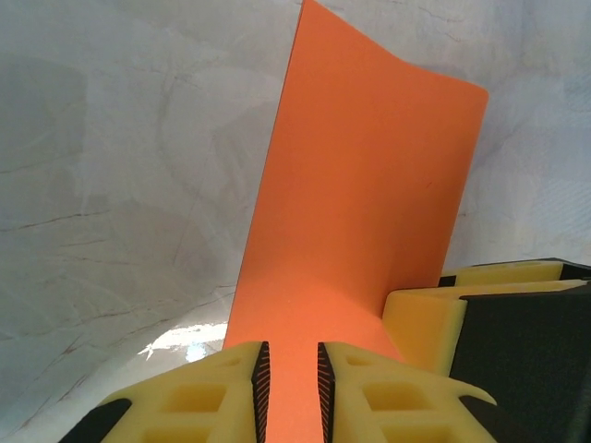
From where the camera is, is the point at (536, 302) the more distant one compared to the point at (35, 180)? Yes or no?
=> yes
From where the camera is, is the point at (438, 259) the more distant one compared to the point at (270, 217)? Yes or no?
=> yes
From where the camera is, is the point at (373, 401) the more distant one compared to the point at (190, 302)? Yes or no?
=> no
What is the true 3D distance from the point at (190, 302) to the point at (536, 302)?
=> approx. 3.7 inches
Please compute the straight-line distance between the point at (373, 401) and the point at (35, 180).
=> approx. 3.2 inches
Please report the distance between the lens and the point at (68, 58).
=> approx. 2.9 inches
